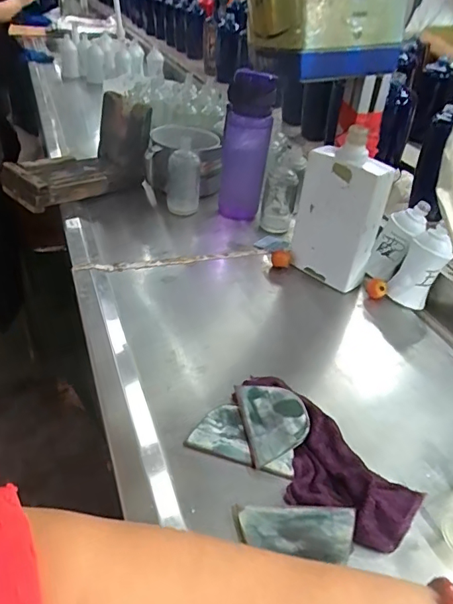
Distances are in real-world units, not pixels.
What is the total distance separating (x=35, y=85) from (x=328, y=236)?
4.161 ft

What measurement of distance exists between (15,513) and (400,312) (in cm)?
56.1

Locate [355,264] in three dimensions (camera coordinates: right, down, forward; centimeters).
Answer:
(17.8, -5.2, 65.7)

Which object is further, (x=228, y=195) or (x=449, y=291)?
(x=228, y=195)

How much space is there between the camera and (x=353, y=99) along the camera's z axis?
621mm

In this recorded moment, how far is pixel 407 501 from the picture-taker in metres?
0.403

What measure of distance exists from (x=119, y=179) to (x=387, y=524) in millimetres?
729

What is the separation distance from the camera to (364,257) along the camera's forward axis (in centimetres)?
65.0

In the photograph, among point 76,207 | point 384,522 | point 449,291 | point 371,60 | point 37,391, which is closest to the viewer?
point 384,522

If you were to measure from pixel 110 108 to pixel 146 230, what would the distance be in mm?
294

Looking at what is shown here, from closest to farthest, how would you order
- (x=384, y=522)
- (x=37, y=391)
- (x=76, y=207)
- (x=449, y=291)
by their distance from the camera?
(x=384, y=522) < (x=449, y=291) < (x=76, y=207) < (x=37, y=391)

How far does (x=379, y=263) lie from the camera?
27.06 inches

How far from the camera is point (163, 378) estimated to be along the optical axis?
0.698 meters

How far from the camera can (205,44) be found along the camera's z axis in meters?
1.678

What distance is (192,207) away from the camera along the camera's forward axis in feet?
2.652

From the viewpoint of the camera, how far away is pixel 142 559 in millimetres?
221

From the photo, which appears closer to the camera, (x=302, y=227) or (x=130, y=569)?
(x=130, y=569)

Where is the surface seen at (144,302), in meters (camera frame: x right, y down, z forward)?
(-0.115, 0.001, 0.661)

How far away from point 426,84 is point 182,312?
2.881 ft

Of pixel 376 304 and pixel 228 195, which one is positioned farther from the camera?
pixel 228 195

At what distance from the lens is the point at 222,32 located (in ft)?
4.922

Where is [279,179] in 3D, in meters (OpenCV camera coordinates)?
(0.086, -0.199, 0.776)

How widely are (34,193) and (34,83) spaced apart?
943 mm
